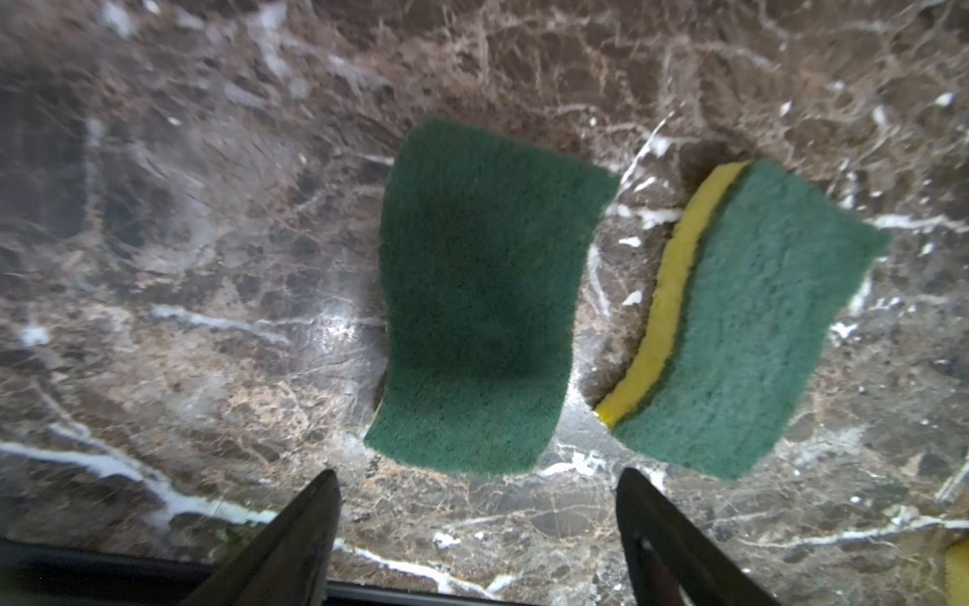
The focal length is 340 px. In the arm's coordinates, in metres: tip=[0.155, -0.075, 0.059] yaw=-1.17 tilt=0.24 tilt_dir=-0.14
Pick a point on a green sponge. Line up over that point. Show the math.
Green sponge: pixel (492, 207)
Spot straight below the gripper: (460, 420)
Error right in the picture ≈ 0.010 m
Error up in the picture ≈ 0.071 m
Picture right, in the arm's axes = (cos(yaw), sin(yaw)) = (cos(-1.17), sin(-1.17)) = (0.390, -0.921)
Picture up, in the arm's axes = (-sin(yaw), cos(yaw)) = (0.921, 0.390)
Move = error right * picture right + error up * picture up = 0.010 * (0.390, -0.921) + 0.071 * (0.921, 0.390) = (0.069, 0.018) m
New position = tip + move = (0.155, -0.075) + (0.069, 0.018) = (0.224, -0.057) m
Length of the move = sqrt(0.069^2 + 0.018^2) = 0.071 m
Lined up already (within 0.02 m)? 0.071 >= 0.02, so no
